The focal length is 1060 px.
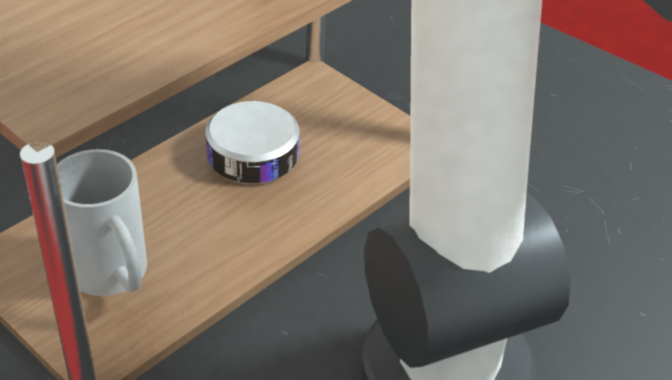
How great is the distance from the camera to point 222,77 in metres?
1.09

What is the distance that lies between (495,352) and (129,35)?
33.3 cm

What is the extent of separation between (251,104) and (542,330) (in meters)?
0.34

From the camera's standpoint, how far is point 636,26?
2710mm

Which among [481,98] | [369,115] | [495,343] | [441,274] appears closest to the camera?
[481,98]

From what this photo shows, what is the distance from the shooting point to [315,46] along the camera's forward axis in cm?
107.9

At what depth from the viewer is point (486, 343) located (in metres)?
0.71

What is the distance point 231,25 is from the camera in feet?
2.33

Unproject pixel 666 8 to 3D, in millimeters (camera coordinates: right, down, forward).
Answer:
(181, -100, 579)

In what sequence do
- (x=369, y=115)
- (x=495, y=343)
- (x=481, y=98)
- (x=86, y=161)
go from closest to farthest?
(x=481, y=98) < (x=495, y=343) < (x=86, y=161) < (x=369, y=115)

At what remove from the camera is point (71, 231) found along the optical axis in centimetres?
80.3

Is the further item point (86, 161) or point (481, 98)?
point (86, 161)

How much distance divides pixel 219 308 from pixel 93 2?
0.26 m

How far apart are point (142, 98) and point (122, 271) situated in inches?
8.76

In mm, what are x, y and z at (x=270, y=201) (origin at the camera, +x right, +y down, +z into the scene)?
(-58, 10, 937)

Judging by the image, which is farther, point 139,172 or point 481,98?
point 139,172

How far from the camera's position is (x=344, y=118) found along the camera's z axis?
1.03 meters

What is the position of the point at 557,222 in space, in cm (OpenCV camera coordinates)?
(19.9, 2.9, 94.7)

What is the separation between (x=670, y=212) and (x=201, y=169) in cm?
43.0

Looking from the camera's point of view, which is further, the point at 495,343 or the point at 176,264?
the point at 176,264

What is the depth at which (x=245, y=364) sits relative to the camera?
0.82 m

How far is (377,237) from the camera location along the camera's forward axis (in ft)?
2.34

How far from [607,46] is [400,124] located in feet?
5.76
